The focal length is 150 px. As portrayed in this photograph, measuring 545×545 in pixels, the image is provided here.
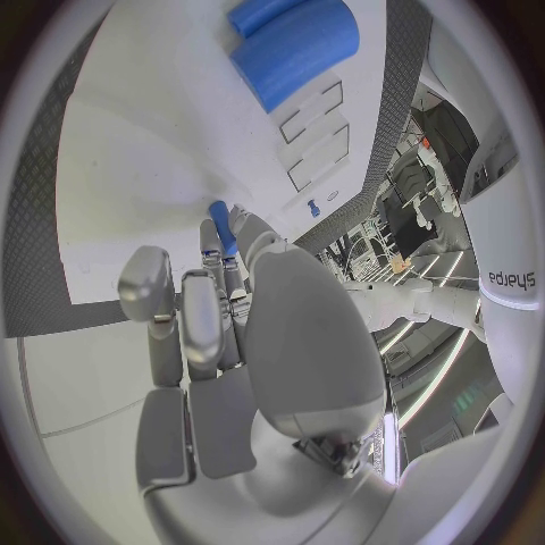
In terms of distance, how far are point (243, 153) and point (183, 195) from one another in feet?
0.184

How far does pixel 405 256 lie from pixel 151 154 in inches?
118.24

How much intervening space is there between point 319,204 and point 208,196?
0.192 m

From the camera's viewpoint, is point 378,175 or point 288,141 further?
point 378,175

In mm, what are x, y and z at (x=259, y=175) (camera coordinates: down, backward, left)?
(-74, -136, 8)

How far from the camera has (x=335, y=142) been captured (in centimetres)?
11.5

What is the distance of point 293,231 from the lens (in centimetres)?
30.0

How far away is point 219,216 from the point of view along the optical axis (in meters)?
0.126

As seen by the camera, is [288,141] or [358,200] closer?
[288,141]

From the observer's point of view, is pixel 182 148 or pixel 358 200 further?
pixel 358 200

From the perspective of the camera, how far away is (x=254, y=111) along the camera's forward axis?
0.082 m

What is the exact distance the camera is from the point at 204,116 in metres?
0.071

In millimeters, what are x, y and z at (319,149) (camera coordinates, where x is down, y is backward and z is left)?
(-90, -119, -47)

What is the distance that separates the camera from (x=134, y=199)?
0.083 metres

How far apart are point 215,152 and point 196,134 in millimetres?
19

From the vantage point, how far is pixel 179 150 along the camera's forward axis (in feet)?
0.260

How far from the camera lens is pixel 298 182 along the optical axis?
0.144 metres
